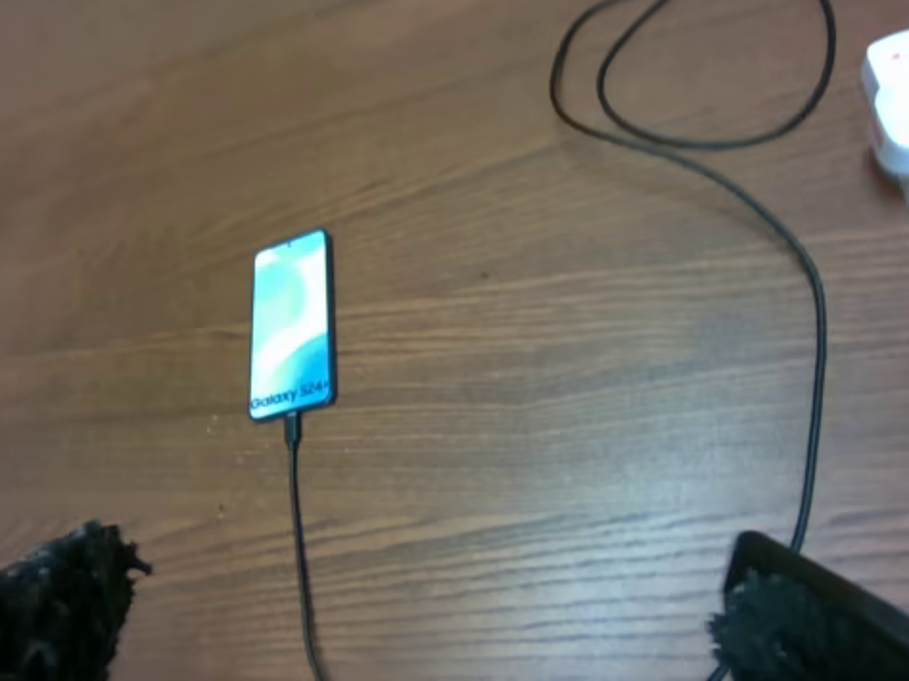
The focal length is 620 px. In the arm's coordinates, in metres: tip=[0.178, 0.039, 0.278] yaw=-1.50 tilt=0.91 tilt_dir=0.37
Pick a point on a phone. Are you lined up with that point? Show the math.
Phone: at (294, 305)
Spot straight below the gripper: (618, 602)
Offset right in the picture ≈ -0.231 m
Offset up in the picture ≈ 0.222 m
Picture right, in the arm's axes = (cos(yaw), sin(yaw)) = (cos(-1.50), sin(-1.50)) = (0.071, -0.997)
Picture up, in the arm's axes = (-sin(yaw), cos(yaw)) = (0.997, 0.071)
Move = offset right * picture right + offset up * picture up = -0.231 * (0.071, -0.997) + 0.222 * (0.997, 0.071) = (0.205, 0.246) m
New position = tip + move = (0.178, 0.039) + (0.205, 0.246) = (0.383, 0.285) m
Distance to move = sqrt(0.205^2 + 0.246^2) = 0.320 m
Lined up (within 0.02 m)? 0.320 >= 0.02, so no
